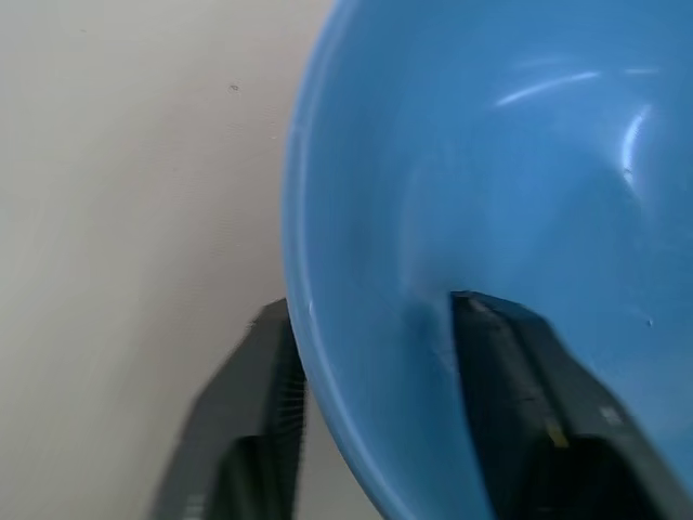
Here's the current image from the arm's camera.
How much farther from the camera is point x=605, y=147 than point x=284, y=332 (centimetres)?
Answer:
4.4cm
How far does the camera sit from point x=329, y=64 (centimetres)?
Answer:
6.3cm
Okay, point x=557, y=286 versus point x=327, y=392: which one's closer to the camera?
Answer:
Point x=327, y=392
